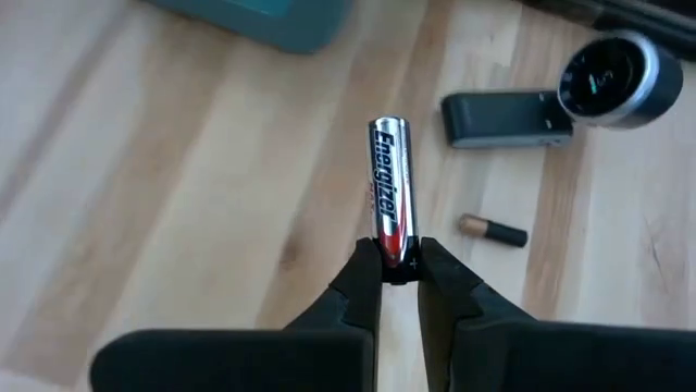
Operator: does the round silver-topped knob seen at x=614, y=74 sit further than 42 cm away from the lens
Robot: no
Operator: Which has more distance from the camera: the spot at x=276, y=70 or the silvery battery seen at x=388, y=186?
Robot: the spot at x=276, y=70
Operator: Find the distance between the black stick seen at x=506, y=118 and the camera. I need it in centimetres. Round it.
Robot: 27 cm
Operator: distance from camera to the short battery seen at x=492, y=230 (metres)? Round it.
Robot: 0.26 m
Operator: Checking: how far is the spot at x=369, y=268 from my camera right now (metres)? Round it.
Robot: 0.09 m
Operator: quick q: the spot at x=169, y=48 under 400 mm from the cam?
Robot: yes
